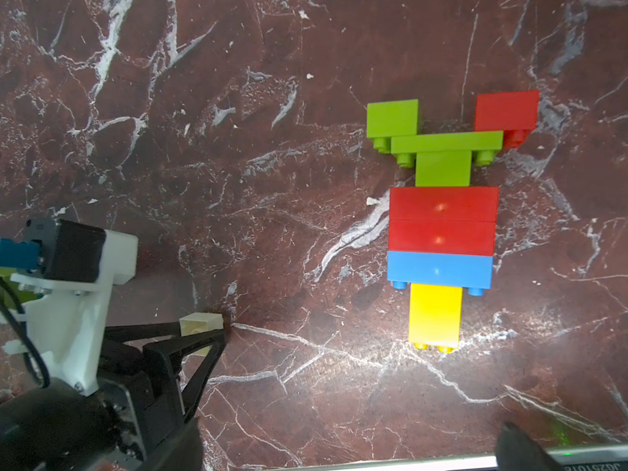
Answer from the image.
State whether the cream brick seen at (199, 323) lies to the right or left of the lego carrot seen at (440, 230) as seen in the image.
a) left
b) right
a) left
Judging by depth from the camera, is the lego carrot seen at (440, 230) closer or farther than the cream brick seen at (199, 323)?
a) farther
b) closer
b) closer
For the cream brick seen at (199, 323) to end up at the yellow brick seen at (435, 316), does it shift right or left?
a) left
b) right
b) right
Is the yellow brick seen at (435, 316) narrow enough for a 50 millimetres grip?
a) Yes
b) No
a) Yes
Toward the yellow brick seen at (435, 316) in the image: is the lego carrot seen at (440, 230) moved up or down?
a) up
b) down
b) down
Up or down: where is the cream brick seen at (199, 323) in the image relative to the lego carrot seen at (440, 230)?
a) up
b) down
b) down
